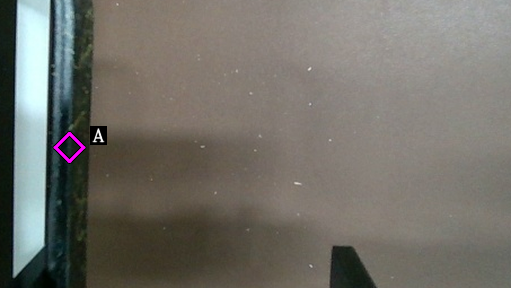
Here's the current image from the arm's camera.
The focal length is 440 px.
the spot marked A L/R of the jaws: Left
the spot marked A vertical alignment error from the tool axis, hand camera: Up by 2 inches
